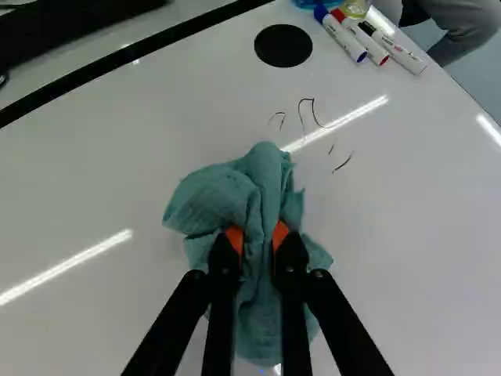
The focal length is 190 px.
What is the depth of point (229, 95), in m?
0.268
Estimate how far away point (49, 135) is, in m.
0.251
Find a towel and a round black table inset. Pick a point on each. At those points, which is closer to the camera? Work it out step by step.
Towel: pixel (222, 192), depth ≈ 12.4 cm
Round black table inset: pixel (284, 46), depth ≈ 28.9 cm
Comparison: 12.4 < 28.9
Closer to the camera: towel
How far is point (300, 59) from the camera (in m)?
0.282
